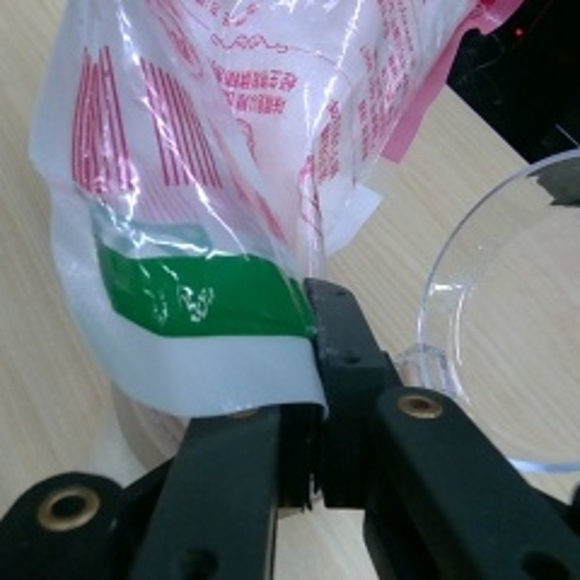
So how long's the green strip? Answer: Roughly 34 mm.
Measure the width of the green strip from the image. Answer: Roughly 13 mm.
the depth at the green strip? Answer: Roughly 84 mm.
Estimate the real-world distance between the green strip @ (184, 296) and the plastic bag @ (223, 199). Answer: Roughly 19 mm.
